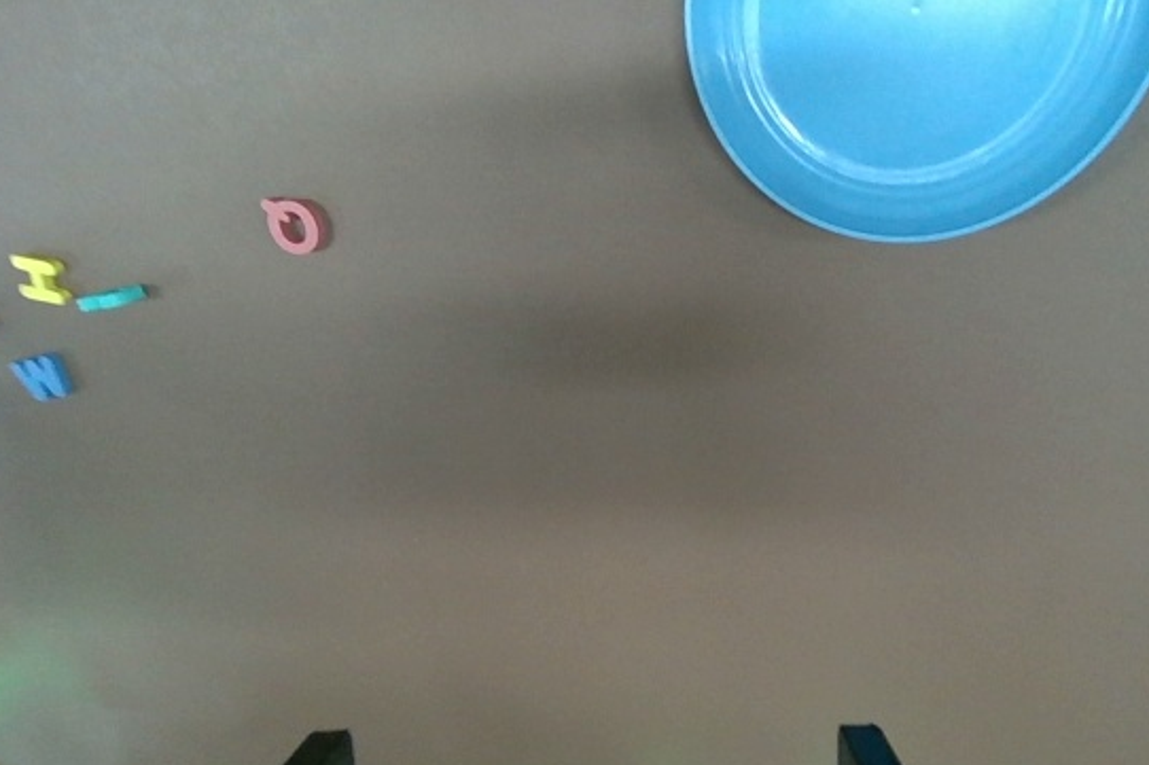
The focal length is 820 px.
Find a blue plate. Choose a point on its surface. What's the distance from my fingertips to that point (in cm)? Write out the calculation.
Where the fingertips would meet: pixel (599, 738), depth ≈ 16.4 cm
Blue plate: pixel (906, 85), depth ≈ 37.0 cm
Ahead = object depth − fingertip depth = 37.0 − 16.4 = 20.6 cm
Right of the fingertips ≈ 12.6 cm
Down from the fingertips ≈ -22.0 cm
Distance = √(ahead² + right² + down²) = √(20.6² + 12.6² + (-22.0)²) = 32.7 cm
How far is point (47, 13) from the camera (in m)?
0.455
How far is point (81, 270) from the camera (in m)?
0.536
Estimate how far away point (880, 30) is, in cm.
36.2
